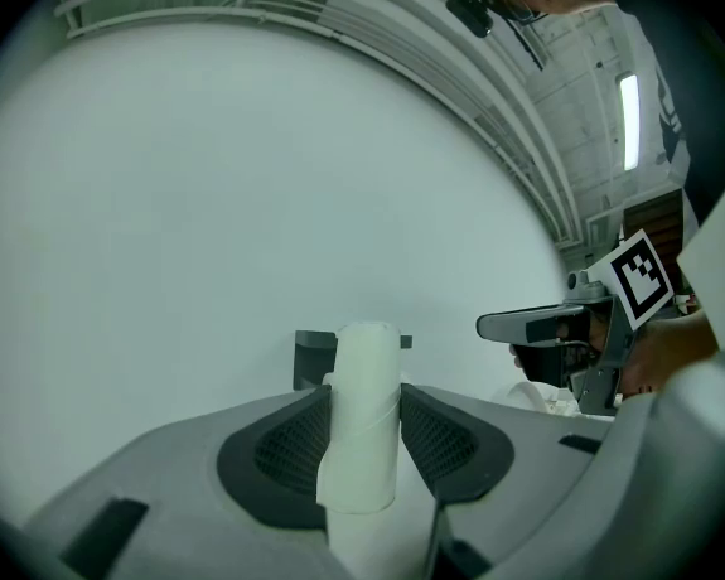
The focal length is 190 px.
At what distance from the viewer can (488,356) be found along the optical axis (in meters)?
0.551

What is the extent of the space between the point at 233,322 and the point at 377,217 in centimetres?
36.8

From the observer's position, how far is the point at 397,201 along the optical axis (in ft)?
1.595

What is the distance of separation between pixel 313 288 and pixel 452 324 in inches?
14.98

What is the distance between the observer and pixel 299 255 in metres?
0.322

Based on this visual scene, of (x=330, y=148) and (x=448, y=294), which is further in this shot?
(x=448, y=294)

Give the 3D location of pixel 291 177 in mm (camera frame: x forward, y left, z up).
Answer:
(343, 143, 233)

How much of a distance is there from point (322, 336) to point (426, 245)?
1.307 ft

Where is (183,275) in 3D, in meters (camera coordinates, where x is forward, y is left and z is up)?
(0.221, 0.268, 0.023)

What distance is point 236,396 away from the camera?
0.748 feet

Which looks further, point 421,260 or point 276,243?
point 421,260

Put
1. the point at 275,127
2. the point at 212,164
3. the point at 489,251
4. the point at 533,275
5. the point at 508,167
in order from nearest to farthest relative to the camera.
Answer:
the point at 212,164 → the point at 275,127 → the point at 489,251 → the point at 533,275 → the point at 508,167

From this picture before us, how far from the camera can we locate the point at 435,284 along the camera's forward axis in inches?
19.18

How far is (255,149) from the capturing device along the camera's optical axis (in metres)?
0.312

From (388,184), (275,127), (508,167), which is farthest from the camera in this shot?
(508,167)

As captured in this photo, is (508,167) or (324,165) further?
(508,167)

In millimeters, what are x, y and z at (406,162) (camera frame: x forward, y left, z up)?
(563, -150, 429)

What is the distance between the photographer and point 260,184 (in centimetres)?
30.7

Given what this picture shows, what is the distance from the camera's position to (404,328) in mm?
404

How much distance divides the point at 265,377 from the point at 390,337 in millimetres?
241

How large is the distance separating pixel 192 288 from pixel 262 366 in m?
0.160

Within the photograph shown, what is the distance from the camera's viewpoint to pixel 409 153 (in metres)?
0.588

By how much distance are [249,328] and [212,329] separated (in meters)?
0.055
